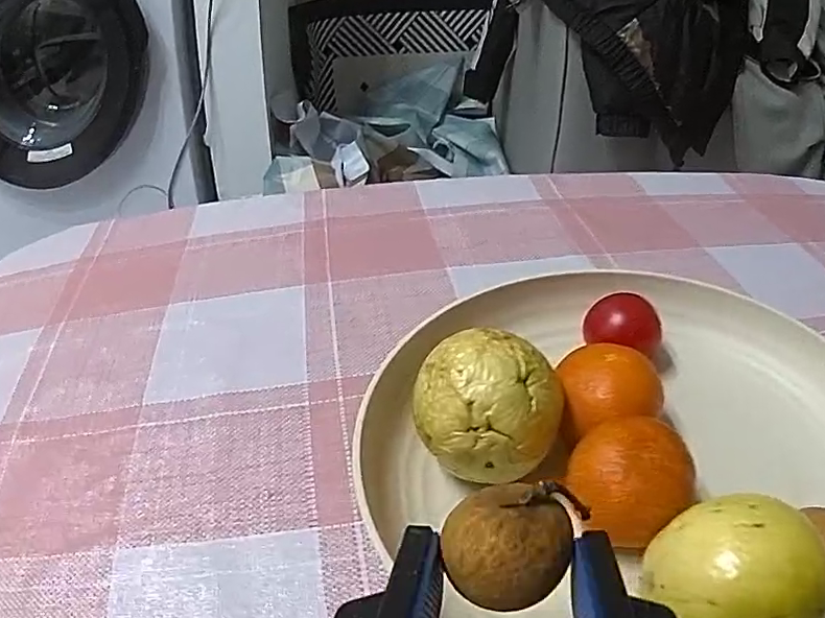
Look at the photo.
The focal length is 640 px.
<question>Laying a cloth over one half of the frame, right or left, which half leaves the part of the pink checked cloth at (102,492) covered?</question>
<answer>left</answer>
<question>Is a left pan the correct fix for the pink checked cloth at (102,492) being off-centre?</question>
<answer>yes</answer>
